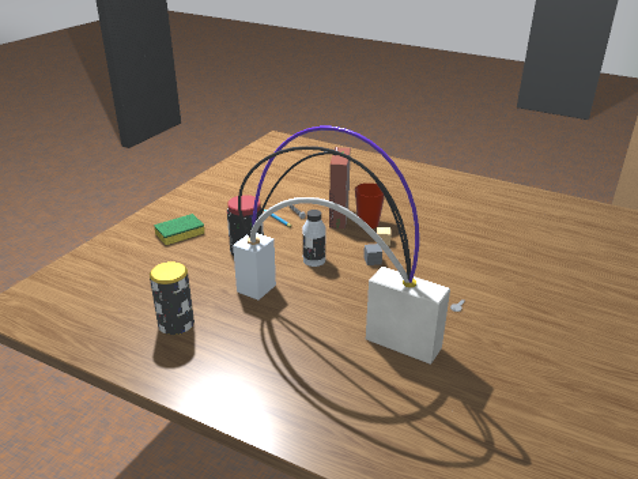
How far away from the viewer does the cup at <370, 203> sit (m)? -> 1.43 meters
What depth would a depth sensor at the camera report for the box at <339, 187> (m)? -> 1.41 meters
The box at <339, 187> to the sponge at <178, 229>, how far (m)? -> 0.38 meters
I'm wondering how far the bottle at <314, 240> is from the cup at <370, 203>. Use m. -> 0.20 meters
